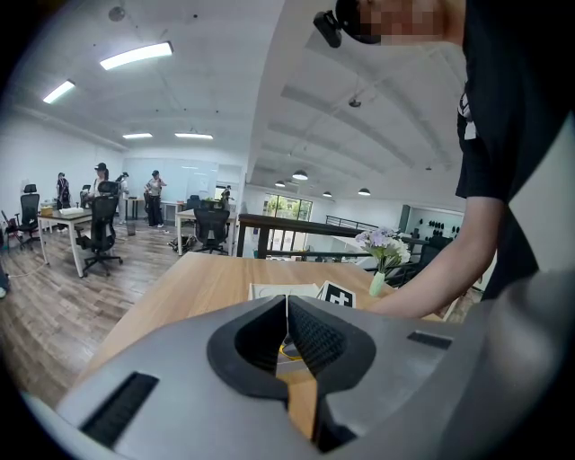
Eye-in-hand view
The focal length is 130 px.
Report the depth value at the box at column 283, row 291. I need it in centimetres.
Looks like 44cm.
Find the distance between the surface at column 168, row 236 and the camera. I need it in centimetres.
Depth: 284cm.
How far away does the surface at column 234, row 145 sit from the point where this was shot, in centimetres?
Estimated at 437cm.
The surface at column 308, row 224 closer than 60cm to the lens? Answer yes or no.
no
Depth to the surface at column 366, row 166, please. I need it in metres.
The depth is 5.16m.
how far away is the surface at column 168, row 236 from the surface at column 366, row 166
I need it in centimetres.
It's about 752cm.
